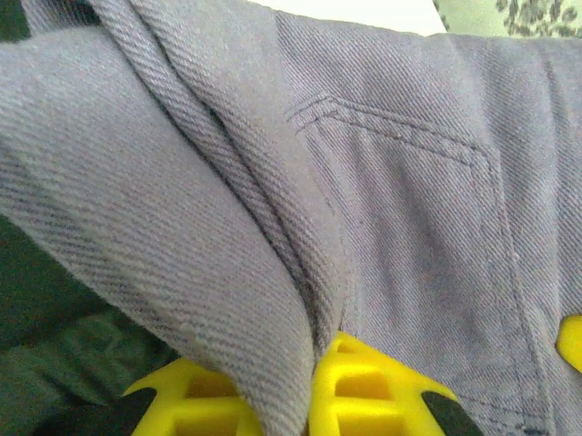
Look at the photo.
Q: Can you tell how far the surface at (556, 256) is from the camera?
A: about 13.1 cm
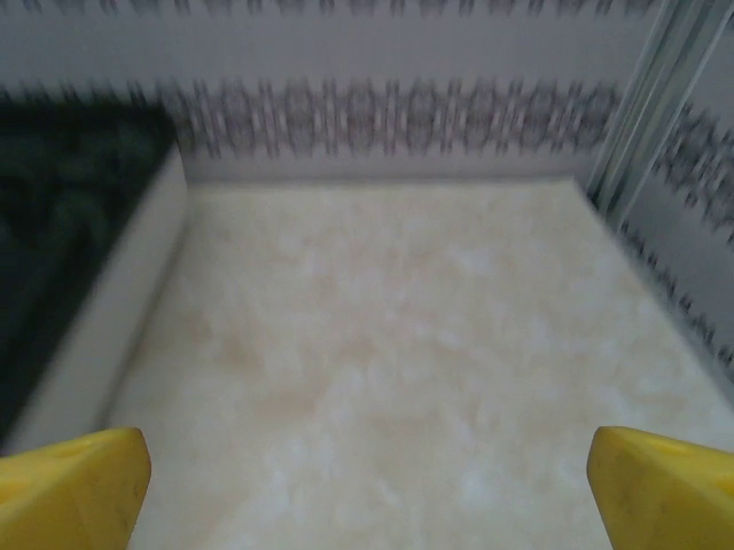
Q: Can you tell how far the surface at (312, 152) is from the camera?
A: about 46.5 cm
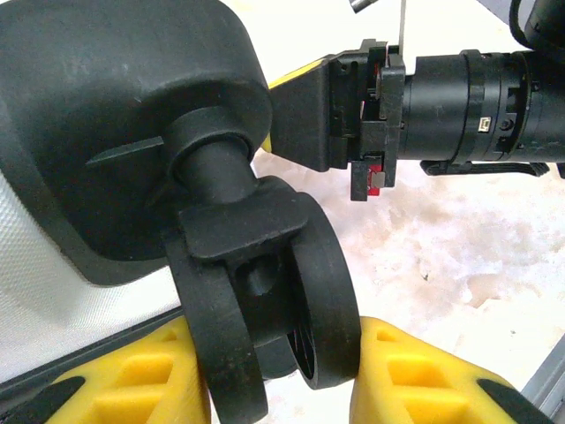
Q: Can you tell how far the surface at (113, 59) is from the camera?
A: about 7.4 cm
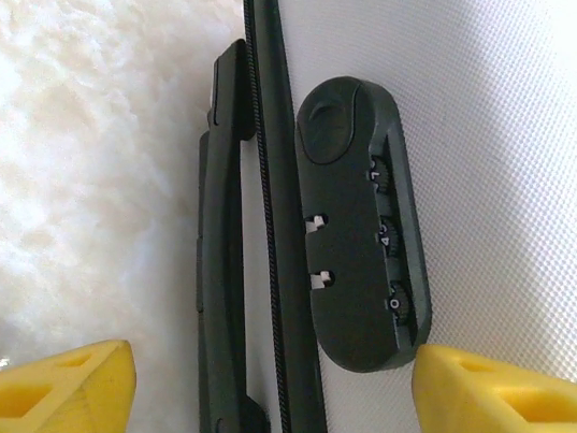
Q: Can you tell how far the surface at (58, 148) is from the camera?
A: about 21.1 cm
